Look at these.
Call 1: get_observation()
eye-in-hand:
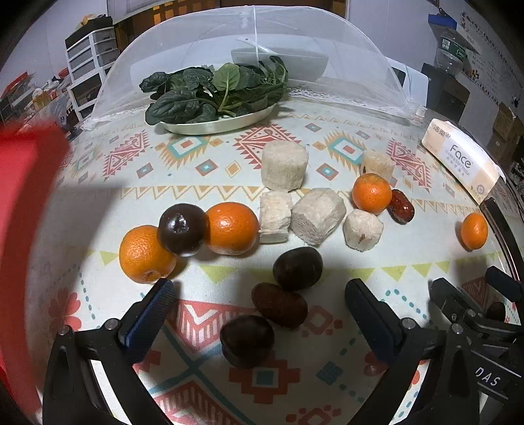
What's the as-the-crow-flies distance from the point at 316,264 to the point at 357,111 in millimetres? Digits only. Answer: 309
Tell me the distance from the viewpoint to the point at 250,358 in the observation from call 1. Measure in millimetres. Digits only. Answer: 78
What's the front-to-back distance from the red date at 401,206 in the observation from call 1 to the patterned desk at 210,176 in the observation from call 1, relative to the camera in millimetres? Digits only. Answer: 40
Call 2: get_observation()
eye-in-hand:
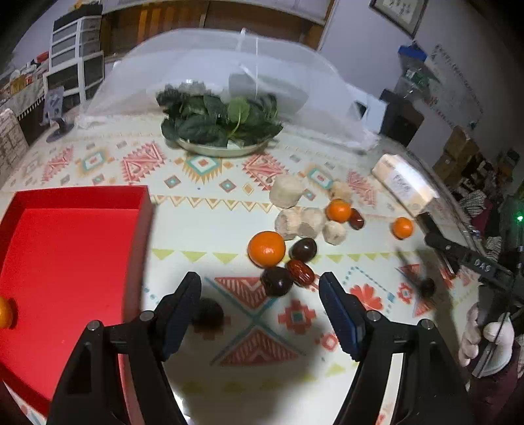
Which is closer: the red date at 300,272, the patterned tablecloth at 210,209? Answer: red date
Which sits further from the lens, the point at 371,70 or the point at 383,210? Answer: point at 371,70
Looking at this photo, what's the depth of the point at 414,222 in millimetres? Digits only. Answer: 323
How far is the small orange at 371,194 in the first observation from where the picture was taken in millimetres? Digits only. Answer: 129
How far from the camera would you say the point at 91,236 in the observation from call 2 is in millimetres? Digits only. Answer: 155
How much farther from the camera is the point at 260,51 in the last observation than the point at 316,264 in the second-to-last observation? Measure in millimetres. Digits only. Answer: 250
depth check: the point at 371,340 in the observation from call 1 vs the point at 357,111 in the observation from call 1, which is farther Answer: point at 357,111 in the observation from call 1
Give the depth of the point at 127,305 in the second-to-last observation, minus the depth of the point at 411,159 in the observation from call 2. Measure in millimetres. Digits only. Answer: -512
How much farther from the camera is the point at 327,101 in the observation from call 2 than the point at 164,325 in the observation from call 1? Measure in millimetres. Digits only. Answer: 289
